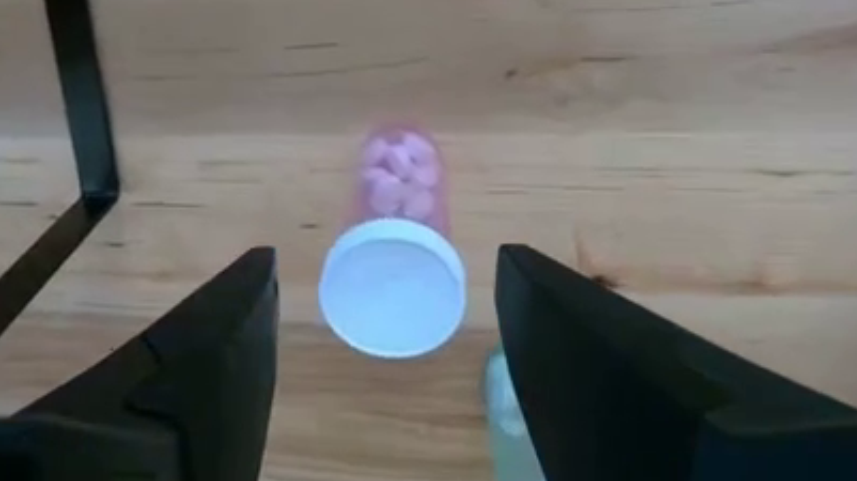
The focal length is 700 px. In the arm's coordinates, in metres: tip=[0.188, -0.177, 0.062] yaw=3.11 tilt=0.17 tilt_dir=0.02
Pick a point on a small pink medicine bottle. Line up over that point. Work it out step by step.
Small pink medicine bottle: at (392, 272)
Going straight down, the gripper lands at: (407, 233)
Error right in the picture ≈ -0.003 m
Error up in the picture ≈ -0.007 m
Picture right, in the arm's axes = (cos(yaw), sin(yaw)) = (cos(3.11), sin(3.11)) = (-1.000, 0.032)
Picture up, in the arm's axes = (-sin(yaw), cos(yaw)) = (-0.032, -1.000)
Move = error right × picture right + error up × picture up = -0.003 × (-1.000, 0.032) + (-0.007) × (-0.032, -1.000) = (0.003, 0.007) m
New position = tip + move = (0.188, -0.177) + (0.003, 0.007) = (0.191, -0.170) m
Length of the move = √(0.003² + 0.007²) = 0.008 m
Lined up before the move (within 0.02 m)? 0.008 < 0.02, so yes
